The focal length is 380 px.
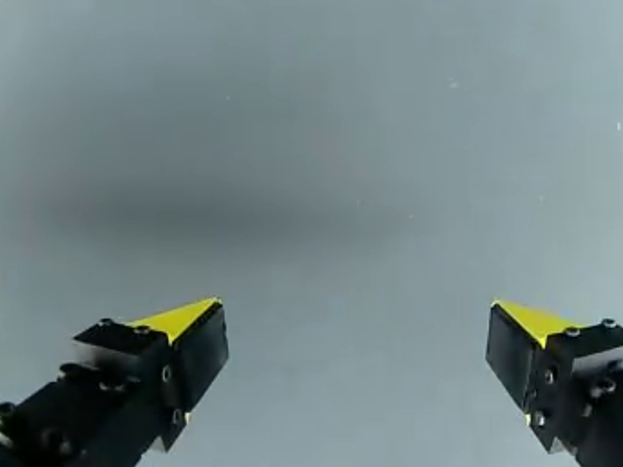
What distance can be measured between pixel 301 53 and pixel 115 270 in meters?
0.202

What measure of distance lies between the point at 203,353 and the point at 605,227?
1.061ft

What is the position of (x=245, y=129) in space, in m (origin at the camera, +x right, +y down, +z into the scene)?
(-0.045, -0.068, 0.245)

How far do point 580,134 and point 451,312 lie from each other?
0.595 ft

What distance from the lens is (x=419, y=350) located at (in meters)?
0.264

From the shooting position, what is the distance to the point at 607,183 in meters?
0.256

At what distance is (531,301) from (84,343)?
293mm

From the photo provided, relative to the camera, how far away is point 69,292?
25.1 cm

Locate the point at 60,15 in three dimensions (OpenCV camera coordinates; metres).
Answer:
(-0.218, -0.167, 0.231)

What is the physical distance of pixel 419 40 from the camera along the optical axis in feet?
0.793

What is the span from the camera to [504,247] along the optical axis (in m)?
0.258

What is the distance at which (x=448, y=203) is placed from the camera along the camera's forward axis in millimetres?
253

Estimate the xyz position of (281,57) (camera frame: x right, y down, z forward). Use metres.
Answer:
(-0.022, -0.119, 0.241)

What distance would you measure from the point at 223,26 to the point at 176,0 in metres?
0.047

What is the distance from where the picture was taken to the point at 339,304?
0.846ft

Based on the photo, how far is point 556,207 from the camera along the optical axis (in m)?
0.256

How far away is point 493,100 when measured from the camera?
24.7 centimetres

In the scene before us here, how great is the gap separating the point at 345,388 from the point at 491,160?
0.197 m
